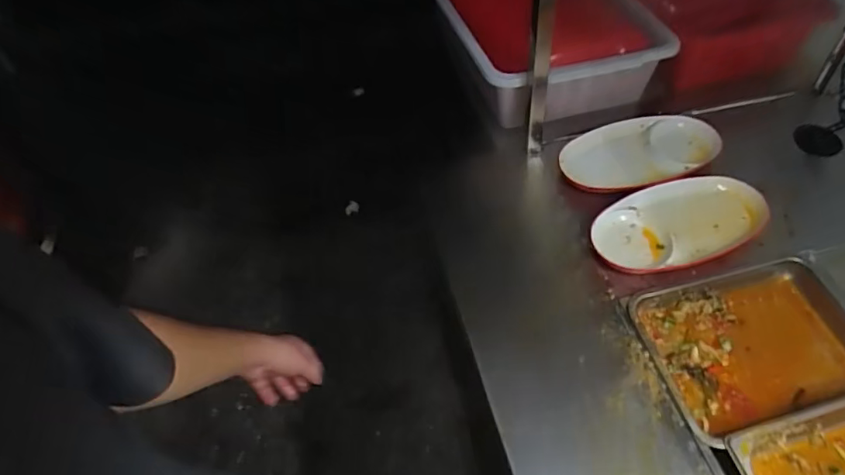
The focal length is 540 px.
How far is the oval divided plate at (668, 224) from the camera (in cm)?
94.2
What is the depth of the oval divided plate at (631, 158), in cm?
104.1
